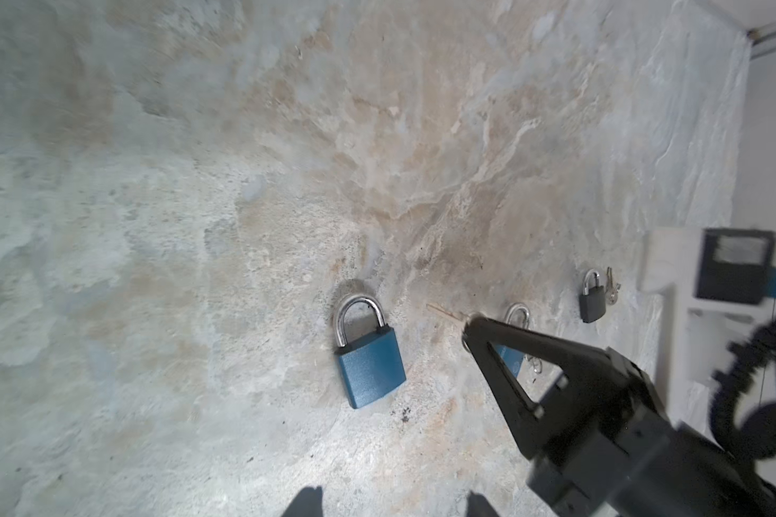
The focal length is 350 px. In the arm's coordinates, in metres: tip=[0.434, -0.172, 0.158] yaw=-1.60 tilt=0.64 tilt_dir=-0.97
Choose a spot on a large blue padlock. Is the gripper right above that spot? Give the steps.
Large blue padlock: at (370, 361)
Going straight down, the gripper lands at: (267, 367)
Gap right in the image ≈ 0.063 m
Gap up in the image ≈ -0.002 m
Image right, in the arm's axes = (cos(yaw), sin(yaw)) = (cos(-1.60), sin(-1.60)) = (-0.029, -1.000)
Image up, in the arm's axes = (-sin(yaw), cos(yaw)) = (1.000, -0.029)
Move = gap right × image right + gap up × image up = 0.063 × (-0.029, -1.000) + (-0.002) × (1.000, -0.029) = (-0.004, -0.063) m
Goal = tip + move = (0.434, -0.172) + (-0.004, -0.063) = (0.430, -0.235) m
Distance to move = √((-0.004)² + (-0.063)²) = 0.063 m
Lined up (within 0.02 m)? 0.063 ≥ 0.02, so no
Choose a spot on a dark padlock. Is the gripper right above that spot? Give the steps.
Dark padlock: at (593, 292)
Going straight down, the gripper lands at: (267, 367)
Gap right in the image ≈ 0.326 m
Gap up in the image ≈ 0.030 m
Image right, in the arm's axes = (cos(yaw), sin(yaw)) = (cos(-1.60), sin(-1.60)) = (-0.029, -1.000)
Image up, in the arm's axes = (-sin(yaw), cos(yaw)) = (1.000, -0.029)
Move = gap right × image right + gap up × image up = 0.326 × (-0.029, -1.000) + 0.030 × (1.000, -0.029) = (0.021, -0.327) m
Goal = tip + move = (0.434, -0.172) + (0.021, -0.327) = (0.455, -0.499) m
Distance to move = √(0.021² + (-0.327)²) = 0.328 m
Lined up (within 0.02 m)? 0.328 ≥ 0.02, so no
